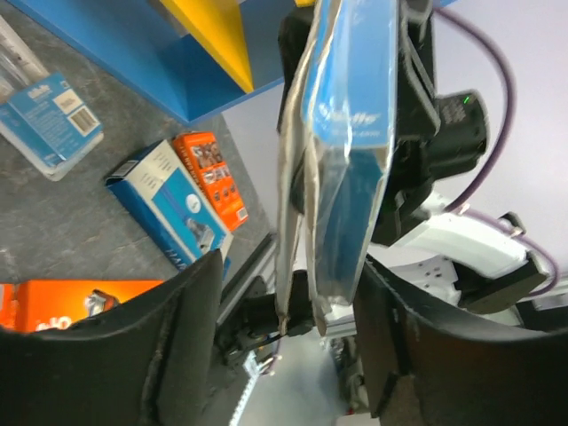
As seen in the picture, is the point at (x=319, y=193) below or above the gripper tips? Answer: above
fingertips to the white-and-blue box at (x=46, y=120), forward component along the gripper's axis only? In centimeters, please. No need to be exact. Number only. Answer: 21
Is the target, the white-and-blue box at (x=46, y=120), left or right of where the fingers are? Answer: left
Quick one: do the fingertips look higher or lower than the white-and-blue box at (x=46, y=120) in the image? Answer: lower
